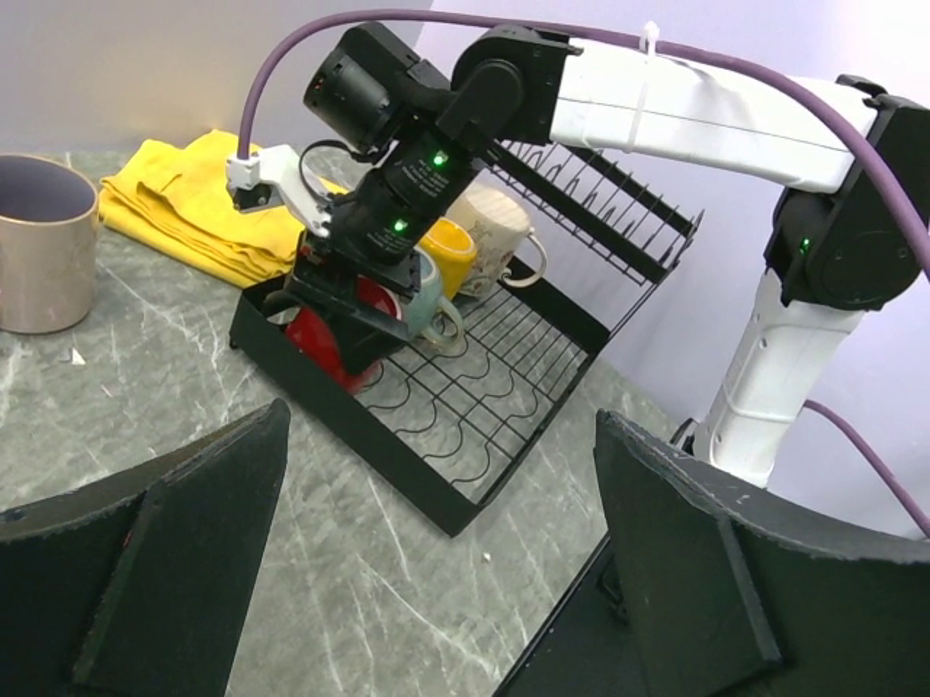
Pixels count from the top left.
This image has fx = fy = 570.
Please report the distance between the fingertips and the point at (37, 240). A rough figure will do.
16 in
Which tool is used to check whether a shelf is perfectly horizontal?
A spirit level
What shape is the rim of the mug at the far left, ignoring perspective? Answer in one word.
Round
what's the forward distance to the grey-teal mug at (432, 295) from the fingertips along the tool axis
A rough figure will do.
13 in
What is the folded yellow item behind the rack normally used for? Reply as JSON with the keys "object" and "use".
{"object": "yellow cloth", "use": "wiping and drying things"}
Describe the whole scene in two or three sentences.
A black and white robot arm reaches over a black wire rack holding several mugs on a grey marble-patterned surface. A folded yellow cloth and another mug sit to the left of the rack. The dark fingers of the camera's own gripper show at the bottom corners.
